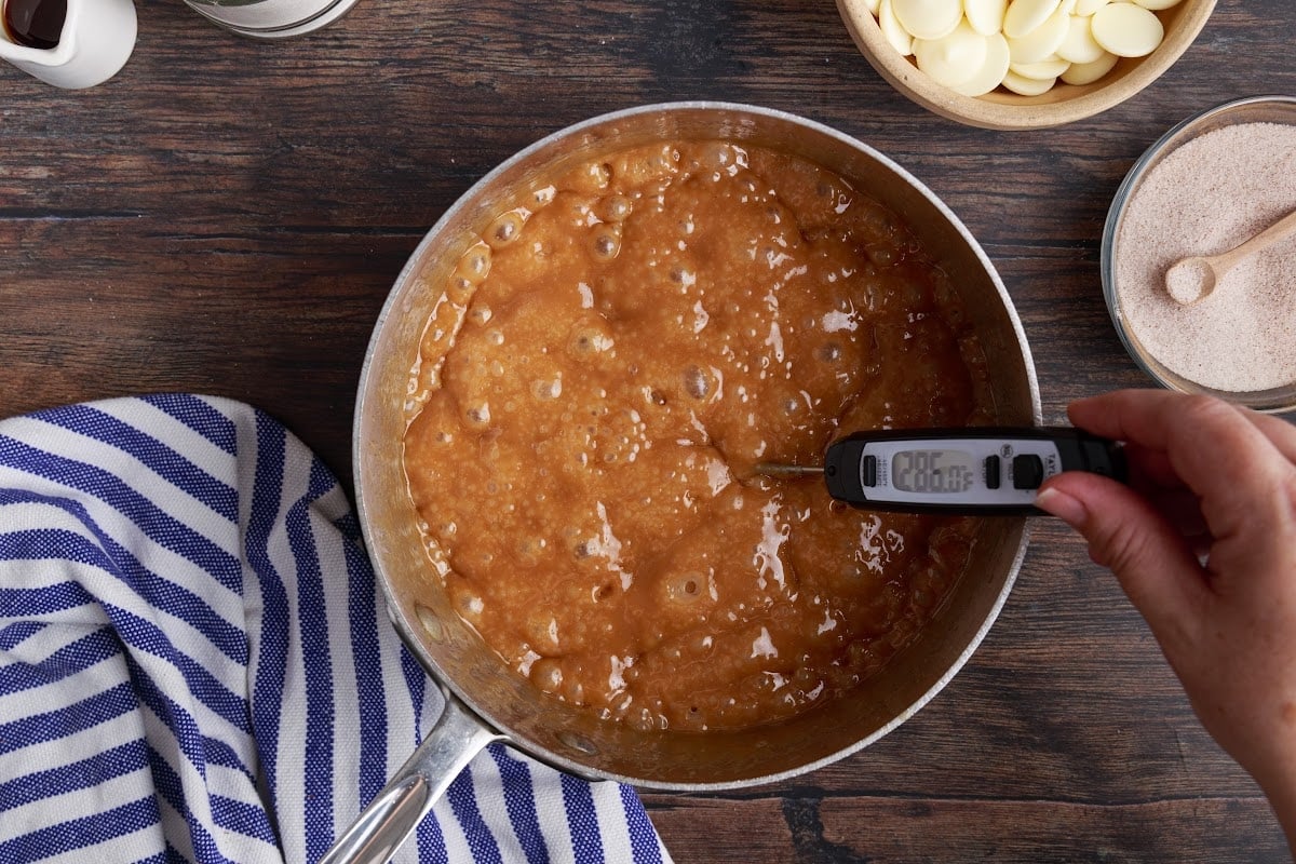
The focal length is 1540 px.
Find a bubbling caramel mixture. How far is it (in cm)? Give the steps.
Position in the image: (675, 427)
Opposite edges: (639, 727), (732, 147)
Size in pixels = √((732 − 639)² + (727 − 147)²) = 587 px
Physical size ≈ 17.0 cm
Distance = focal length × physical size ÷ size in pixels = 1540 × 17.0 ÷ 587 = 44.6 cm
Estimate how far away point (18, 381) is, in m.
0.48
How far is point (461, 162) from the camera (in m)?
0.48
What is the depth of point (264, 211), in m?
0.48
